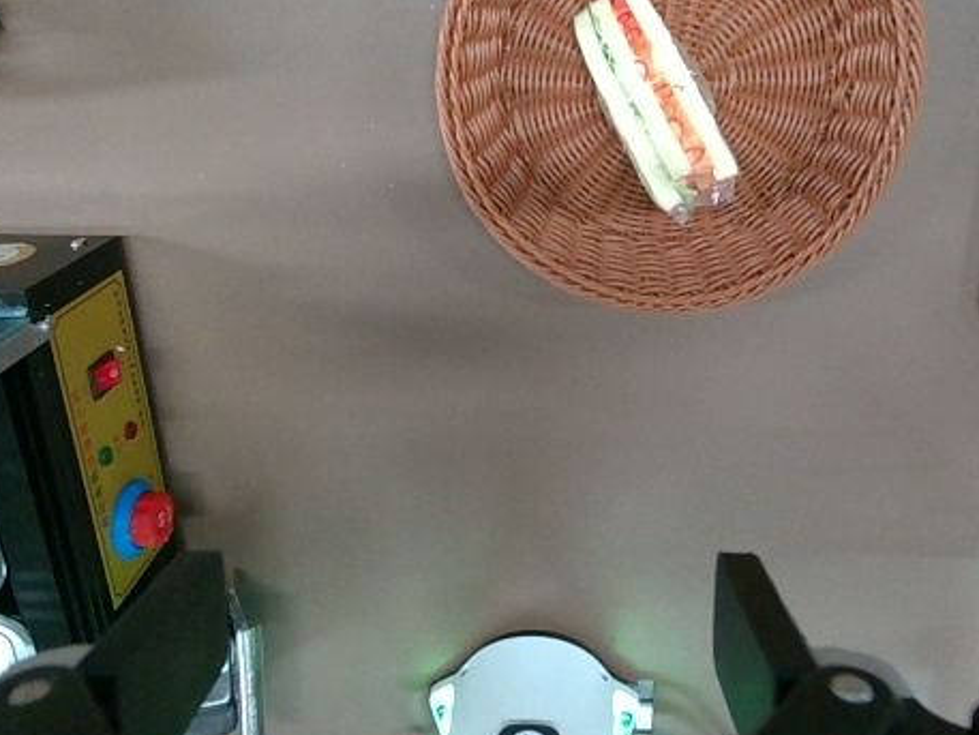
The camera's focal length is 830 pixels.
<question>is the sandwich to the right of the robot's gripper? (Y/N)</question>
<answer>Y</answer>
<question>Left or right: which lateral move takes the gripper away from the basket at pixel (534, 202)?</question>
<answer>left</answer>
